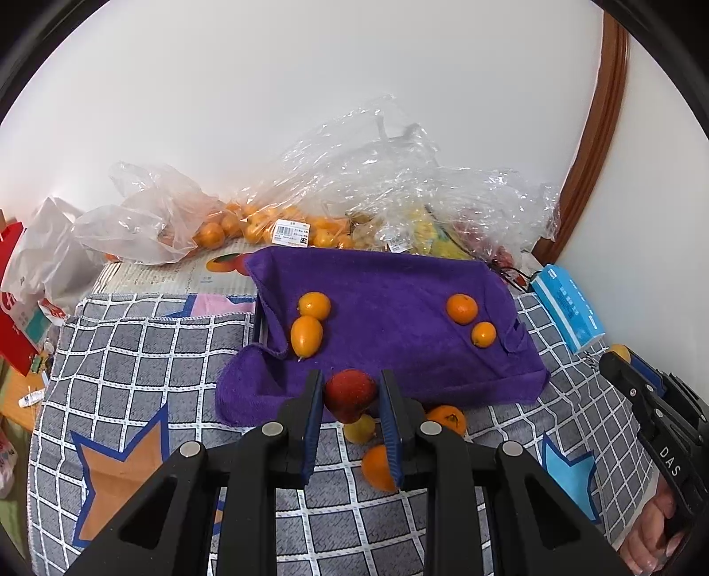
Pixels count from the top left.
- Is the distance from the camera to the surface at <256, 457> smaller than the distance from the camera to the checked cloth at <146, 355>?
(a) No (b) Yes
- b
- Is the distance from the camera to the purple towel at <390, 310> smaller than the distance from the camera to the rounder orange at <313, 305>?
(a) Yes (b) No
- b
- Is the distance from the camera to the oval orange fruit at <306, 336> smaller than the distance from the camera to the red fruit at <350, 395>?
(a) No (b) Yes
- a
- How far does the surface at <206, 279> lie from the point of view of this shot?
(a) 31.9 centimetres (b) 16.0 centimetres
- a
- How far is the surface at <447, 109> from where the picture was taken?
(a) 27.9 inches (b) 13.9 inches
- b
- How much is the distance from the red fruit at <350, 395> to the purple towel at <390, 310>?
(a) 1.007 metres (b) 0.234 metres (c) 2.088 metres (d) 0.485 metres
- b
